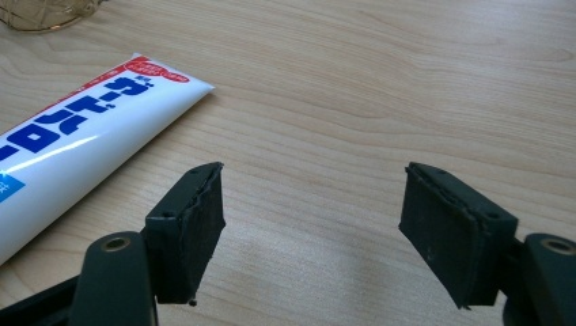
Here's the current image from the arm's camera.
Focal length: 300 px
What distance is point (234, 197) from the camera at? About 14.1 centimetres from the camera.
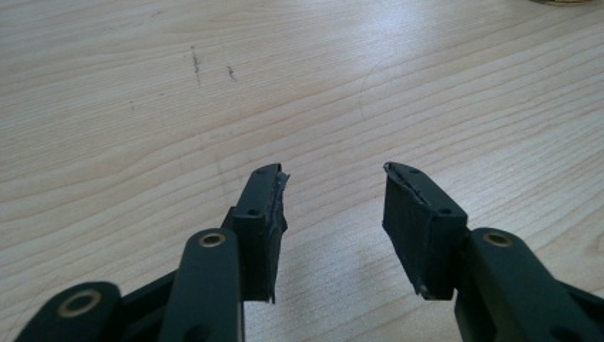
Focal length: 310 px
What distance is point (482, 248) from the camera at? About 6.5 centimetres from the camera.
